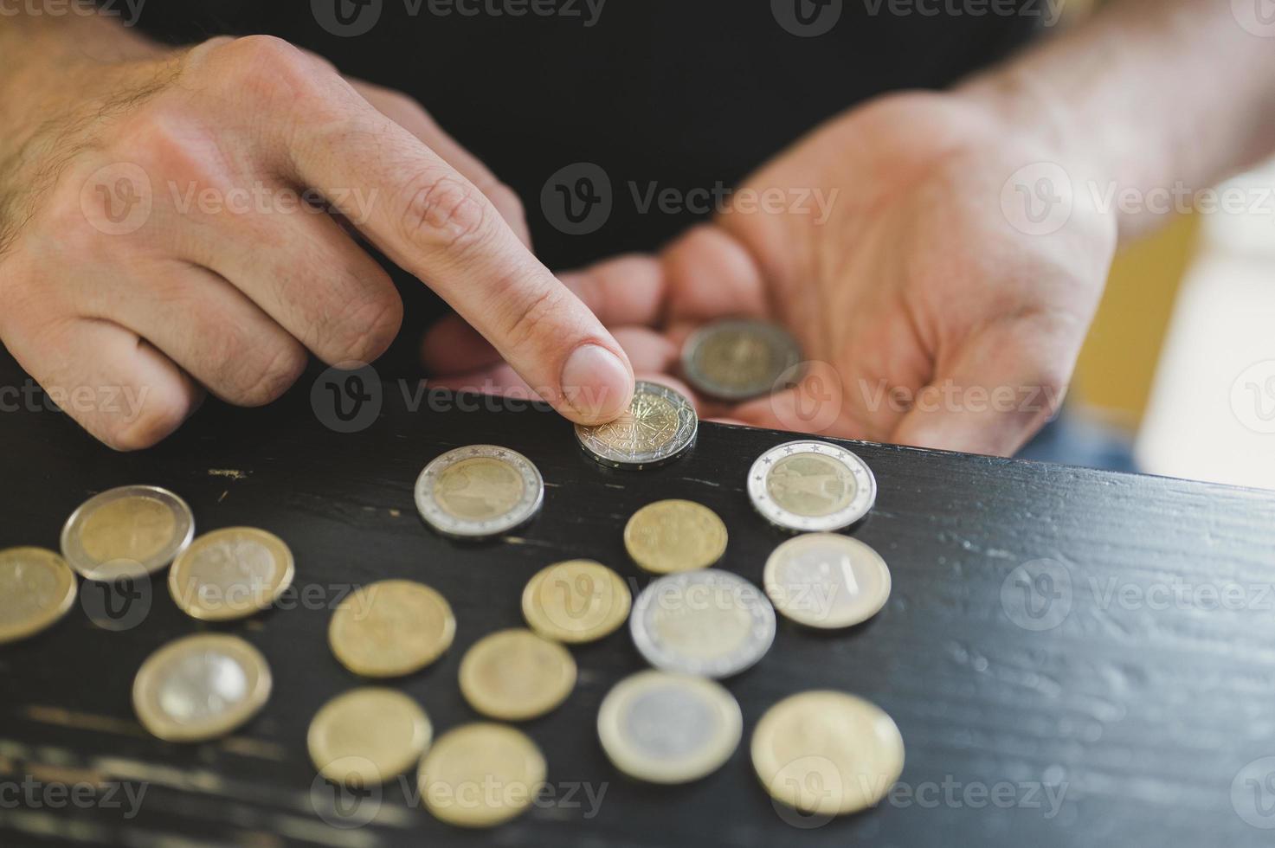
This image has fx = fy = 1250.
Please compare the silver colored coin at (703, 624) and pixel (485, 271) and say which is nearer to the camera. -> silver colored coin at (703, 624)
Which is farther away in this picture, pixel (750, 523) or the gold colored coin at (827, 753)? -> pixel (750, 523)
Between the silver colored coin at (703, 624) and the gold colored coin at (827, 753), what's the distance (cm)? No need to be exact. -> 3
